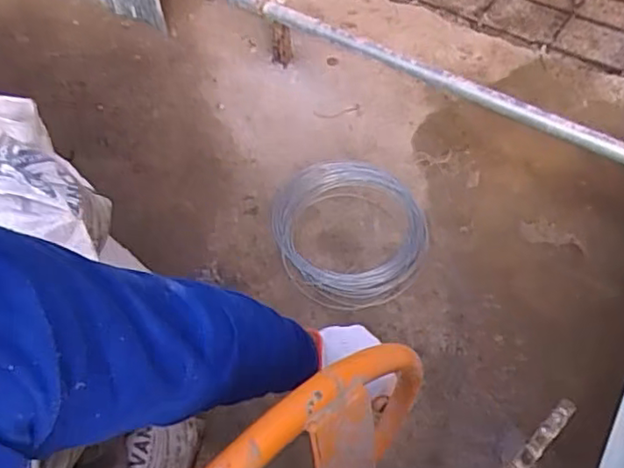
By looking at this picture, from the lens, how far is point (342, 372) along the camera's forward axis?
46.4 centimetres

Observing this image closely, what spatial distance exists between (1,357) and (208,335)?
8.31 inches

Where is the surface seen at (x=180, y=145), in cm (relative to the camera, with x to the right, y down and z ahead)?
(-41.6, -27.9, 197.6)

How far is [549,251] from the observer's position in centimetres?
166.0

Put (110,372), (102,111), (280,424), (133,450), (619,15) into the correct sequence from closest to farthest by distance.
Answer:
(110,372) → (280,424) → (133,450) → (102,111) → (619,15)

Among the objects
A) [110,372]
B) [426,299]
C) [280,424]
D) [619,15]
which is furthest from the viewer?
[619,15]

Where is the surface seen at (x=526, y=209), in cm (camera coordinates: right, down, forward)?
(61.2, -6.9, 172.2)

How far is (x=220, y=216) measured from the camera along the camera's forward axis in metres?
1.814

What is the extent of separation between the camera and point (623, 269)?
1585 mm

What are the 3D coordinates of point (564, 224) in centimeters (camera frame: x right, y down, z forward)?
(70.9, -2.6, 168.7)

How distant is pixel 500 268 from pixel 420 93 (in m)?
0.670

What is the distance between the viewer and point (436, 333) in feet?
5.119

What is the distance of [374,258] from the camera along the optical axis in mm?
1665

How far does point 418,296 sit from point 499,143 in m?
0.586

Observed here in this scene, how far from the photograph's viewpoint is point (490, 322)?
154.4cm

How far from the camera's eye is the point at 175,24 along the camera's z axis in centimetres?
233.5

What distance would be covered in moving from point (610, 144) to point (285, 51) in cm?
111.6

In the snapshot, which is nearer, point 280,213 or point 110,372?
point 110,372

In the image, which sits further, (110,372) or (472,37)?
(472,37)

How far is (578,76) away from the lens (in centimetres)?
197.9

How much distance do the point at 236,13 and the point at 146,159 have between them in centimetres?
61.5

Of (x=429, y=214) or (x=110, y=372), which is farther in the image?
(x=429, y=214)

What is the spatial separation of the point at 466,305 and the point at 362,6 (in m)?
1.291
